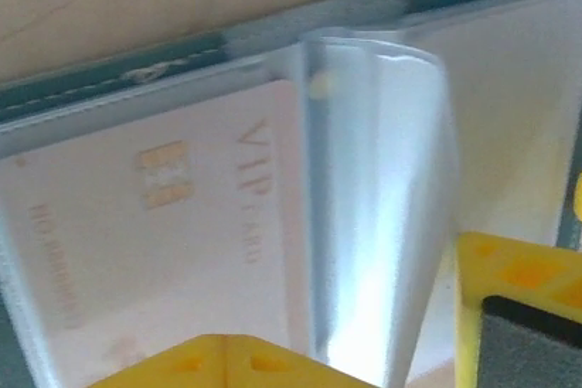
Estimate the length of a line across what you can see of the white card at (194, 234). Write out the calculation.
Real size ≈ 5.8 cm
Endpoints: (11, 269), (303, 214)
Size in pixels = √((303 − 11)² + (269 − 214)²) = 297 px
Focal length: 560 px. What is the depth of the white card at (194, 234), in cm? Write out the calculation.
Depth = focal length × real size / size in pixels = 560 × 5.8 / 297 = 10.9 cm
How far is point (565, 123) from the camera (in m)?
0.14
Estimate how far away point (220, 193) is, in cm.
10.6
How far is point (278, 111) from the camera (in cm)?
10.7
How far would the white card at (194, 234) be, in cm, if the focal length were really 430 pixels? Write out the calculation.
Depth = focal length × real size / size in pixels = 430 × 5.8 / 297 = 8.4 cm
